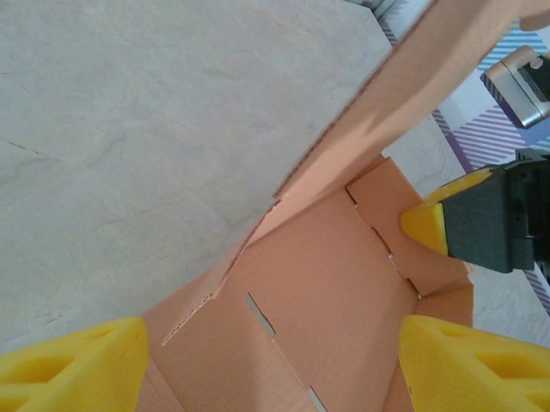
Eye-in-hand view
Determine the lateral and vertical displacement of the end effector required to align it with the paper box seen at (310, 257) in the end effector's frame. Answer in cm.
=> To line the gripper up with the paper box seen at (310, 257) in its own frame, it should move 2.4 centimetres to the right and 4.6 centimetres down.
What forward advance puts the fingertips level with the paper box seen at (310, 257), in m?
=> Something like 0.104 metres.
